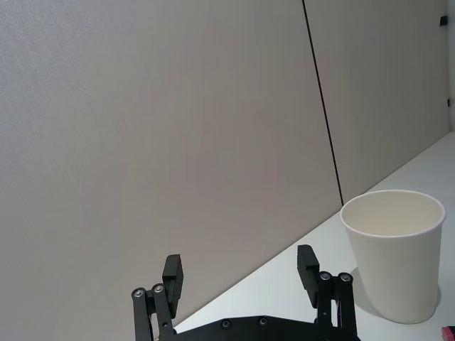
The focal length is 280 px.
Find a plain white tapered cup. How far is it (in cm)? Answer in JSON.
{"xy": [394, 226], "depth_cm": 30.7}
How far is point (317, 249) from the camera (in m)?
0.430
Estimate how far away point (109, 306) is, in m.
0.321
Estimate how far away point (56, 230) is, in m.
0.287
